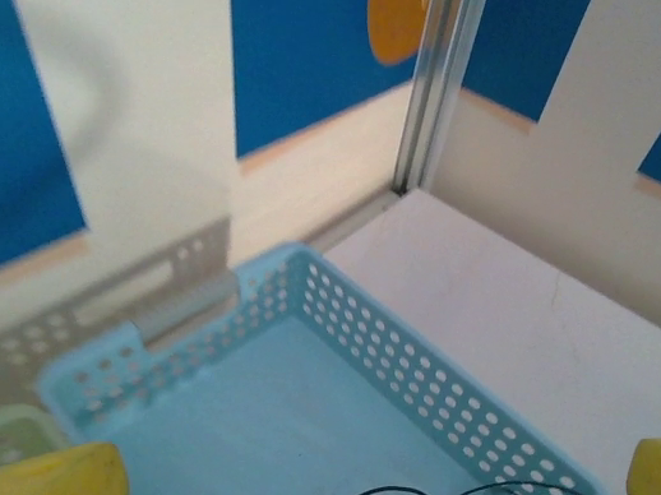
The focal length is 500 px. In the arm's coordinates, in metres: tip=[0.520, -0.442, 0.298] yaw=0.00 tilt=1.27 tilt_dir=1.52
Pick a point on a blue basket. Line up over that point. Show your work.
Blue basket: at (406, 370)
Spot straight below the gripper: below the image
Offset right in the image ≈ 0.057 m
Offset up in the image ≈ 0.185 m
Image right, in the arm's axes = (cos(yaw), sin(yaw)) = (cos(0.00), sin(0.00)) = (1.000, 0.000)
Image up, in the arm's axes = (-sin(yaw), cos(yaw)) = (0.000, 1.000)
Move = offset right × image right + offset up × image up = 0.057 × (1.000, 0.000) + 0.185 × (0.000, 1.000) = (0.057, 0.185) m
New position = tip + move = (0.520, -0.442) + (0.057, 0.185) = (0.577, -0.257) m
Length of the move = √(0.057² + 0.185²) = 0.194 m
Lined up before moving (within 0.02 m)? 0.194 ≥ 0.02, so no
